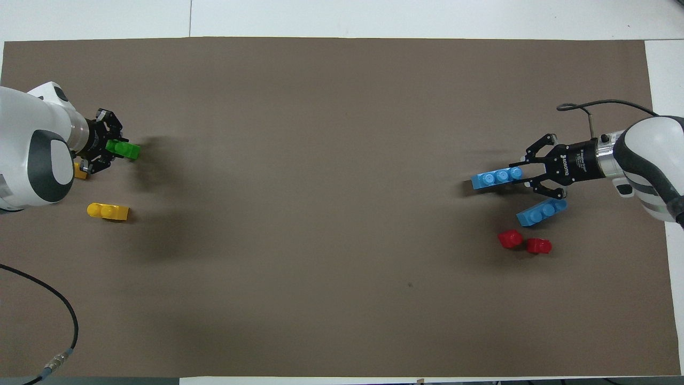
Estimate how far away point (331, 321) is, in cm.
82.3
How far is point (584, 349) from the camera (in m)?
0.816
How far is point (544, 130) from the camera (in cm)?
87.7
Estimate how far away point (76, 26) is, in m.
0.916
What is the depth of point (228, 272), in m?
0.840
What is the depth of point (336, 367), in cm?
81.4
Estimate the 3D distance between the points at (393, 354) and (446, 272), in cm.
21.9
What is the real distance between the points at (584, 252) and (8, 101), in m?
1.111
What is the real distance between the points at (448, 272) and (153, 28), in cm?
92.9
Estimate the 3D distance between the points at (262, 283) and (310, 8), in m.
0.678
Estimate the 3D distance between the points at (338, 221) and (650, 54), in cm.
86.5
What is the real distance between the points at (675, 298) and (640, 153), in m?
0.555
